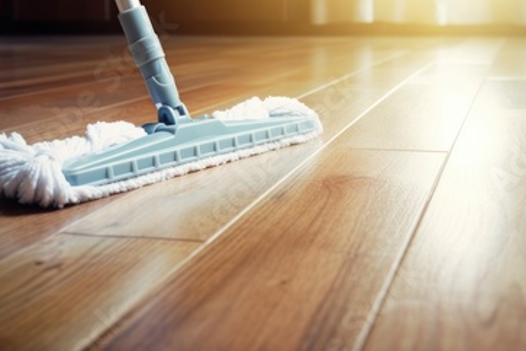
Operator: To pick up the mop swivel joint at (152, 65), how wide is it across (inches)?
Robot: Approximately 1.3 inches.
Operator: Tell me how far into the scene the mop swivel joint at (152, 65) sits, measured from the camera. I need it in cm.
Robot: Approximately 164.3 centimeters.
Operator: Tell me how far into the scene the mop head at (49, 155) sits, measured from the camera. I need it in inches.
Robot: Approximately 58.6 inches.
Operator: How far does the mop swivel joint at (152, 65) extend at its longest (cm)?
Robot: Approximately 15.0 centimeters.
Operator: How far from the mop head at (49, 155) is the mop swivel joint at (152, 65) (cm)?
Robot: Approximately 21.1 centimeters.
